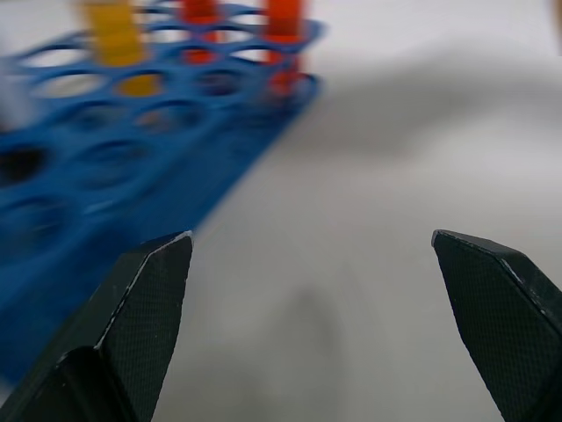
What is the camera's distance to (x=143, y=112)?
150 millimetres

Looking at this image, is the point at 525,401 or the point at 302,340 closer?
the point at 525,401

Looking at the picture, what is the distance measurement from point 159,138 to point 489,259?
11.6cm

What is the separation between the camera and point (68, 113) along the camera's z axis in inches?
5.95

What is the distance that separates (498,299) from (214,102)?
5.15 inches

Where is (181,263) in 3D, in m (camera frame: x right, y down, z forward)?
(-0.026, 0.014, 0.093)

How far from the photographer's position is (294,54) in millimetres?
196

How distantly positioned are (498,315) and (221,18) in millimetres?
231

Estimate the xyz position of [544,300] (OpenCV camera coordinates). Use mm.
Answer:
(48, 16, 63)

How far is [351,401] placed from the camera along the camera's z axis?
114 millimetres

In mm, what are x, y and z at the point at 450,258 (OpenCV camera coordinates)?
(46, 13, 93)

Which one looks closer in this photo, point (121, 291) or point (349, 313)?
point (121, 291)

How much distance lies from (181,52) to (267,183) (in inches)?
3.62

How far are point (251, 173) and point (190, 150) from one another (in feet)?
0.20

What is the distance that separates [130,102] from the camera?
0.507 ft

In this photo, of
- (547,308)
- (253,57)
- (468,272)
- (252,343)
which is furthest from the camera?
(253,57)

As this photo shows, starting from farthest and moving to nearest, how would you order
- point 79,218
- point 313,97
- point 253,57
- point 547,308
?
point 313,97
point 253,57
point 79,218
point 547,308

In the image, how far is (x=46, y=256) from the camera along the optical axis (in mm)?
92

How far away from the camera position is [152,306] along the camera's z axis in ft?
0.24

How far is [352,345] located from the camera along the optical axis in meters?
0.13

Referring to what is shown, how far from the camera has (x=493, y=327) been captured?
74 mm

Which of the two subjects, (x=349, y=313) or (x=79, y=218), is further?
(x=349, y=313)

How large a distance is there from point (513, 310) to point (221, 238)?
12.0 cm
